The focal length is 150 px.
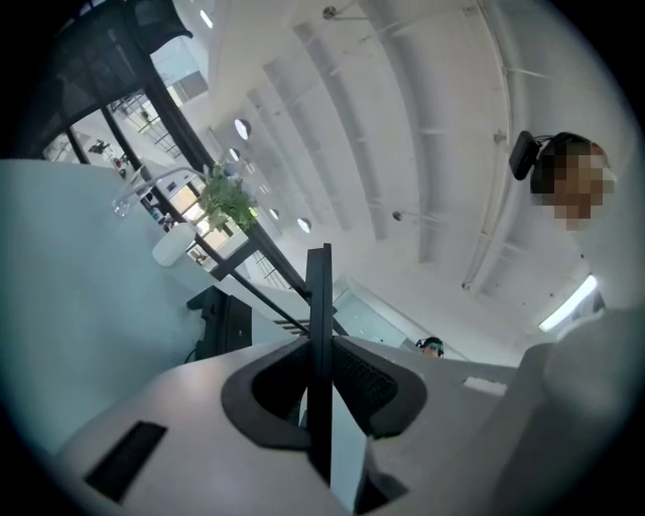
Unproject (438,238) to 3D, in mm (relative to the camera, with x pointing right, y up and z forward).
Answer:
(2337, 405, 2607)

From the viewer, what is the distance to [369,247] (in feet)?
14.111

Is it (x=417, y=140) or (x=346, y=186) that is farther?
(x=346, y=186)

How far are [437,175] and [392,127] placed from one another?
1.093 meters

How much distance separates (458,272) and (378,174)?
8.810 feet

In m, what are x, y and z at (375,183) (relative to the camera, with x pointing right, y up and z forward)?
(1.196, 1.684, 3.128)

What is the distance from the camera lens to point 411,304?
2.917 meters

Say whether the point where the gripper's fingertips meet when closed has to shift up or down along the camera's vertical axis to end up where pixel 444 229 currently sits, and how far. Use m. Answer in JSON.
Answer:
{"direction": "up", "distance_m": 0.602}

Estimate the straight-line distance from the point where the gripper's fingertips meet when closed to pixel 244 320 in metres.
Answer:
0.282

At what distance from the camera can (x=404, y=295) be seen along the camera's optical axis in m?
3.103

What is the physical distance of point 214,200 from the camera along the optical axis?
316mm

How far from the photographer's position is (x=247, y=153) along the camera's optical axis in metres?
4.484

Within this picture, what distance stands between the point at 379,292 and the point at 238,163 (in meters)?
6.267

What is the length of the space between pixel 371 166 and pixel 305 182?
2384mm

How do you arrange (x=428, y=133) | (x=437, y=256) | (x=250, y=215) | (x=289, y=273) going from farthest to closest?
(x=437, y=256) > (x=428, y=133) > (x=289, y=273) > (x=250, y=215)

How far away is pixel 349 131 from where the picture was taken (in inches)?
99.00

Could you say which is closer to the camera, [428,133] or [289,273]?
[289,273]

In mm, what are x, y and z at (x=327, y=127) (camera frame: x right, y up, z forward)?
(109, 2993, 2839)

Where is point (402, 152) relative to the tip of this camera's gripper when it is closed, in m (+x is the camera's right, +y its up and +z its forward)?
(1.368, 1.871, 2.013)

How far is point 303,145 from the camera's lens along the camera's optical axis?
3.476 m

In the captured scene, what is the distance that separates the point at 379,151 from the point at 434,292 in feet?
10.264

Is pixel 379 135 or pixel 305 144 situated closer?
pixel 379 135

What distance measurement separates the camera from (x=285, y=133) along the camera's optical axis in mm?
3498

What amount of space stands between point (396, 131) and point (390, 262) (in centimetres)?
290.5

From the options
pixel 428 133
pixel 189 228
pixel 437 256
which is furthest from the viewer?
pixel 437 256

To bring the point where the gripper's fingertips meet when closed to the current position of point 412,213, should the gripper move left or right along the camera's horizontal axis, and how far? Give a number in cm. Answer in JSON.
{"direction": "right", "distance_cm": 173.2}

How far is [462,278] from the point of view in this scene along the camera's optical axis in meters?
2.526
